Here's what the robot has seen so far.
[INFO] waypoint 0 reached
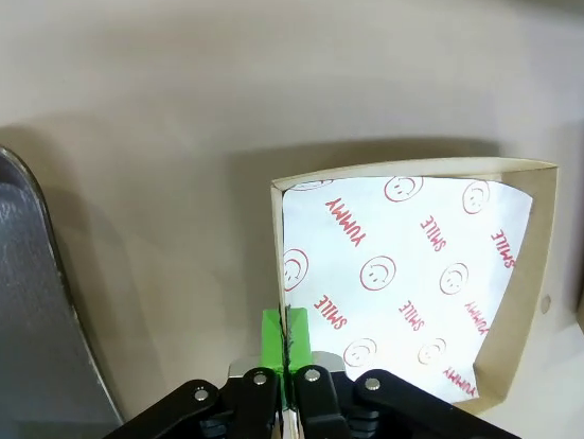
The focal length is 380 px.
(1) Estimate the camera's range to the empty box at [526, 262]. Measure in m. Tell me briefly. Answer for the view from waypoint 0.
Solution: The depth of the empty box at [526, 262] is 0.171m.
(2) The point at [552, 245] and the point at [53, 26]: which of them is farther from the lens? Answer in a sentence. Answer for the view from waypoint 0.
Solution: In terms of distance to the camera, between the point at [552, 245] and the point at [53, 26] the larger belongs to the point at [552, 245].
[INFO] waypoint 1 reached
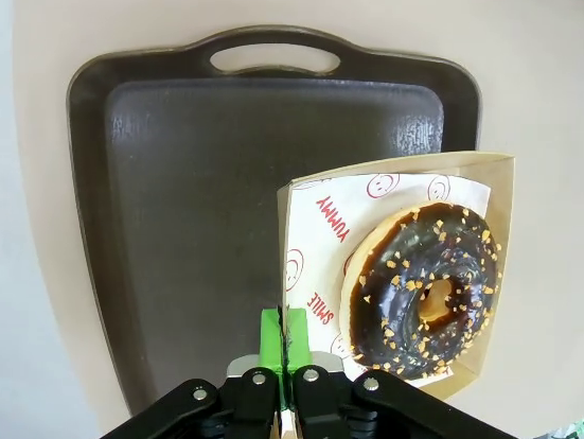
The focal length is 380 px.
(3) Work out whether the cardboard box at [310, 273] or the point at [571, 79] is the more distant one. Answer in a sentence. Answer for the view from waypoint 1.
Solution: Comparing how far the cardboard box at [310, 273] and the point at [571, 79] are from the camera, the farther is the point at [571, 79].
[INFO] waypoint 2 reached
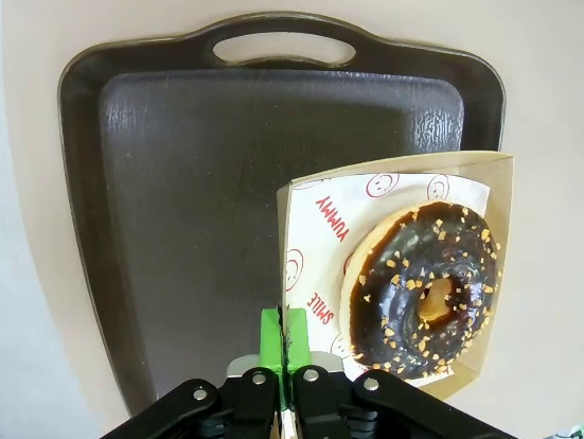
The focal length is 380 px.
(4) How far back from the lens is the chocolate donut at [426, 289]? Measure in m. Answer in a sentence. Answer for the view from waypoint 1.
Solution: The chocolate donut at [426, 289] lies at roughly 0.157m from the camera.
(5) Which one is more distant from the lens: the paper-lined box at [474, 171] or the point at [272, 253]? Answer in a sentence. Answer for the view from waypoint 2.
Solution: Between the point at [272, 253] and the paper-lined box at [474, 171], the one that lies farther from the camera is the point at [272, 253].
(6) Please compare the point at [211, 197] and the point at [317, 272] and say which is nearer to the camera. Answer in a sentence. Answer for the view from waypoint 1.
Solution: Looking at the point at [211, 197] and the point at [317, 272], what sits nearer the lens is the point at [317, 272].
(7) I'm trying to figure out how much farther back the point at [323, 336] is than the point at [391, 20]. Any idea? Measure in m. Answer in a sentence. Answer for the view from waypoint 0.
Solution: The depth gap between the point at [391, 20] and the farther point at [323, 336] is 0.028m.
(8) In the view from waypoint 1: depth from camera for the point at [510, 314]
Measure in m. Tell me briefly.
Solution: The camera depth at the point at [510, 314] is 0.334m.
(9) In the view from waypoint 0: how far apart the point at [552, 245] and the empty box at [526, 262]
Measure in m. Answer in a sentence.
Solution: The estimated distance from the empty box at [526, 262] to the point at [552, 245] is 0.041m.
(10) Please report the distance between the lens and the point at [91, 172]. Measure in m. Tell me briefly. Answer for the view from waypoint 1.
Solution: The point at [91, 172] sits 0.254m from the camera.
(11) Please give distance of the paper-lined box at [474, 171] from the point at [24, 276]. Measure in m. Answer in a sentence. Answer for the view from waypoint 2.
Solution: The distance from the paper-lined box at [474, 171] to the point at [24, 276] is 0.351m.
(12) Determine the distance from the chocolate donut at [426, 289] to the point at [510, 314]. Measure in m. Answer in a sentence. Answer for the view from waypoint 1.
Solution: The 3D distance between the chocolate donut at [426, 289] and the point at [510, 314] comes to 0.247m.
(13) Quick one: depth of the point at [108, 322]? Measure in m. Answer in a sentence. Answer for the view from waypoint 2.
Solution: Judging by eye, the point at [108, 322] is 0.274m from the camera.
